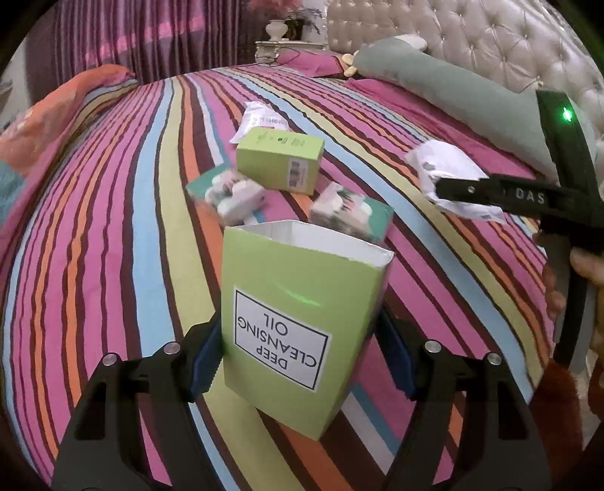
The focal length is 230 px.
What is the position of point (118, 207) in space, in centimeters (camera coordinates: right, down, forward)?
(-22.2, -4.7, 21.5)

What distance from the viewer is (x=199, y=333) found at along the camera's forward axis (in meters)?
0.08

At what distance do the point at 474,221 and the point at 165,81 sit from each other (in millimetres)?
1328

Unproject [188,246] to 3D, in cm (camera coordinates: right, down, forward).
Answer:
(-10.2, 0.0, 19.3)

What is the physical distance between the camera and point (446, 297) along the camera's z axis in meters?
0.18

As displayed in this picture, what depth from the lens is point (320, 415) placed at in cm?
7.3

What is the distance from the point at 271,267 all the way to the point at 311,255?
16 mm

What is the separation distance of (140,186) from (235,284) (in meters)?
0.26

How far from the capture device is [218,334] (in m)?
0.09

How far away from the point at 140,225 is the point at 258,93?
49.5 centimetres

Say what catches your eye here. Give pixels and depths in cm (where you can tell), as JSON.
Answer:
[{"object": "grey-green bolster", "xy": [453, 91], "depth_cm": 35.5}, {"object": "tufted headboard", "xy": [472, 38]}]

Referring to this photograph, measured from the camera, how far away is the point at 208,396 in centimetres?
12.0

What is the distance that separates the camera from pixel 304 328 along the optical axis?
0.233 feet

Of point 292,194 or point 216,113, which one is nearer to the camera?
point 292,194

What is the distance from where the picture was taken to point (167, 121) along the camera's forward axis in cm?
37.6

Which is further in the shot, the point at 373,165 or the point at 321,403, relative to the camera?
the point at 373,165

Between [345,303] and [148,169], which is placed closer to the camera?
[345,303]

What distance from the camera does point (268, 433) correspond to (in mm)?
109
